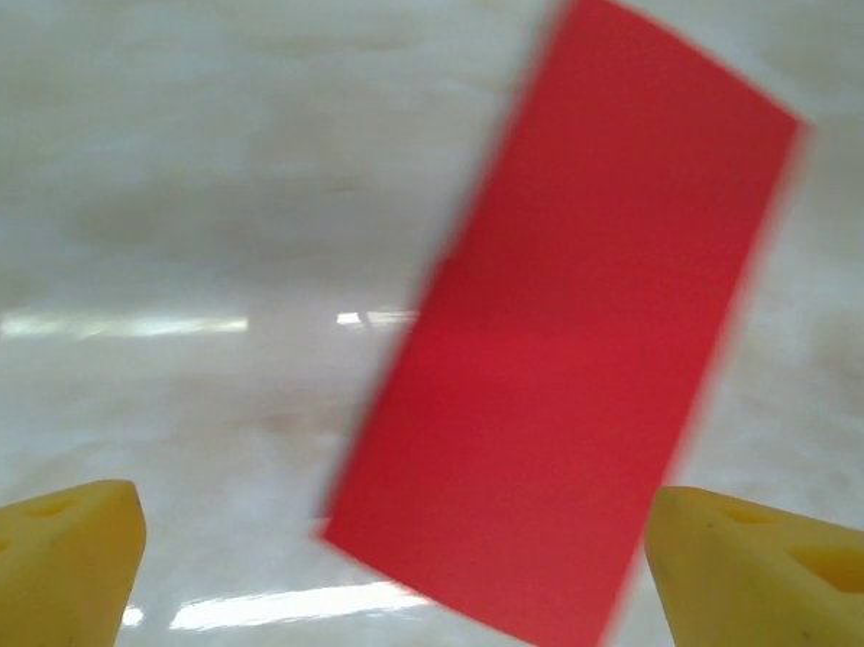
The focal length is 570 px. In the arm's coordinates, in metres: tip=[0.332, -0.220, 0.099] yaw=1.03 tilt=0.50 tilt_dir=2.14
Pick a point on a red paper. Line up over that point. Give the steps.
Red paper: pixel (505, 469)
Where the gripper would land: (330, 412)
Gap right in the picture ~ 0.058 m
Gap up in the picture ~ -0.020 m
Picture right, in the arm's axes = (cos(yaw), sin(yaw)) = (cos(1.03), sin(1.03)) = (0.515, 0.857)
Picture up, in the arm's axes = (-sin(yaw), cos(yaw)) = (-0.857, 0.515)
Move = gap right * picture right + gap up * picture up = 0.058 * (0.515, 0.857) + (-0.020) * (-0.857, 0.515) = (0.047, 0.039) m
New position = tip + move = (0.332, -0.220) + (0.047, 0.039) = (0.379, -0.181) m
Distance to move = sqrt(0.047**2 + 0.039**2) = 0.061 m
Lined up already (within 0.02 m)? 0.061 >= 0.02, so no
